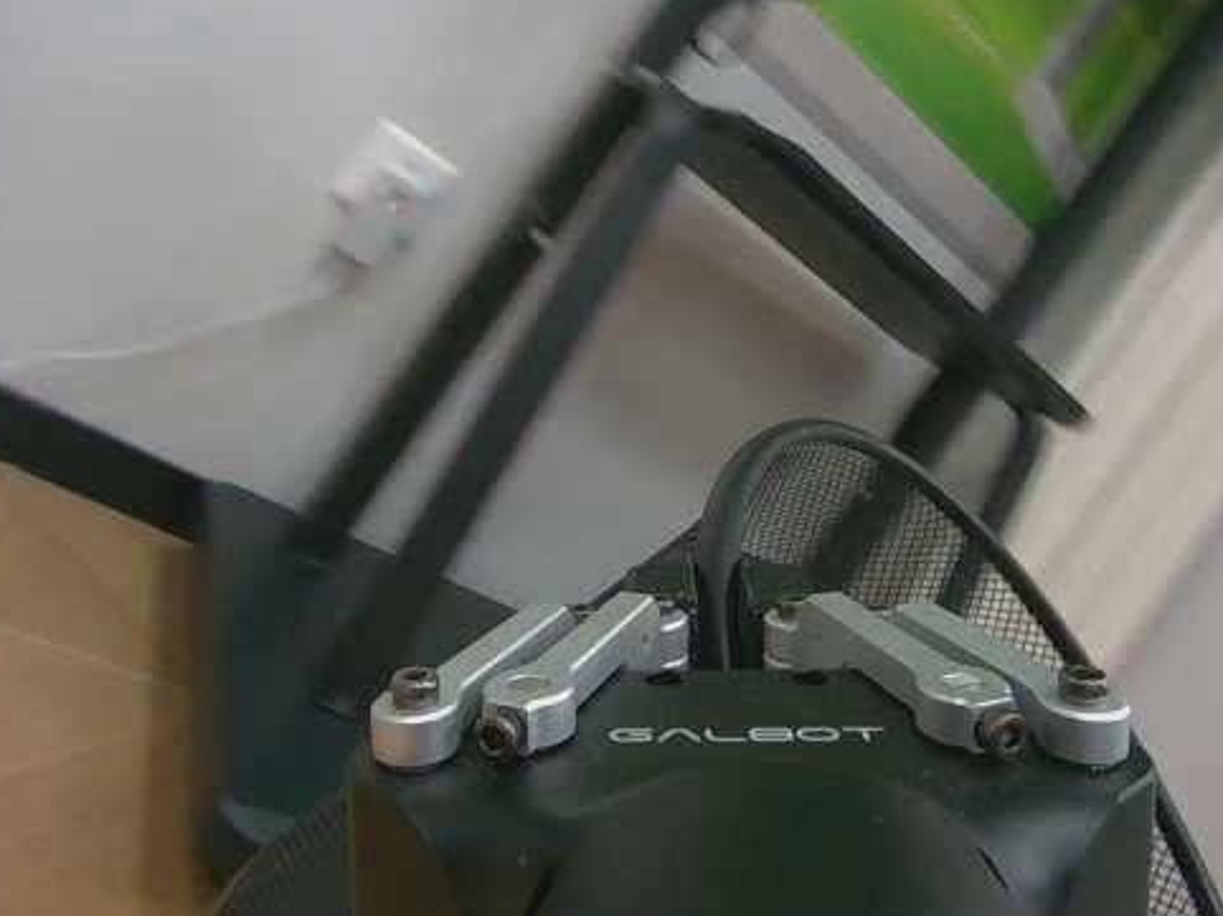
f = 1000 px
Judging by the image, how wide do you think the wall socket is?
My estimate is 8.8 centimetres.
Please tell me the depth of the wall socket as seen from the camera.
Maybe 89.2 centimetres.
